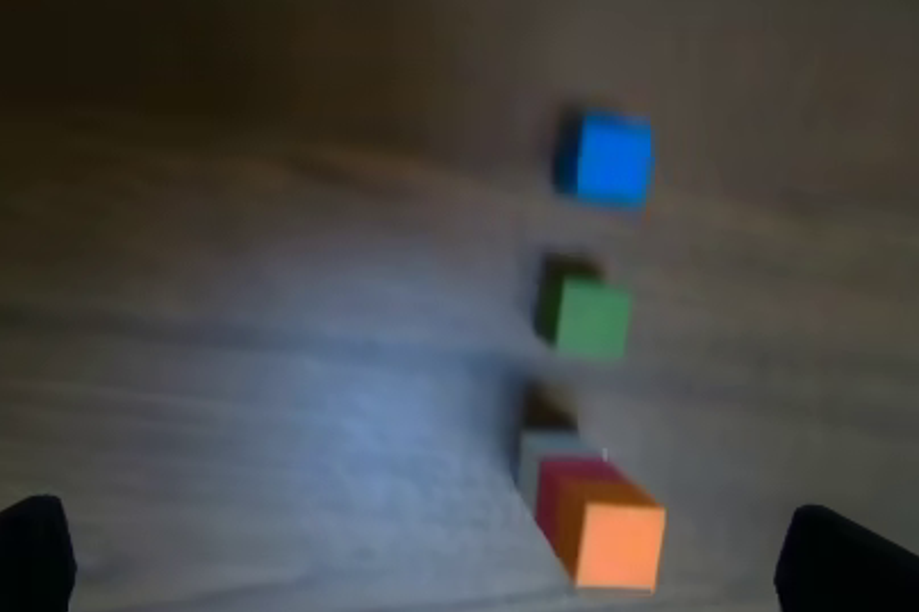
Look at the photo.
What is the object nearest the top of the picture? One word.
Cube
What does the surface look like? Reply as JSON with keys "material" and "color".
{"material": "wood-like", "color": "grayish brown"}
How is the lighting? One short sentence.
The scene is dim, with a pale bluish sheen on the surface and a darker upper left.
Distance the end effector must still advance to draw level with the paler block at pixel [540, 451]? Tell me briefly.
14.6 centimeters from the fingertips.
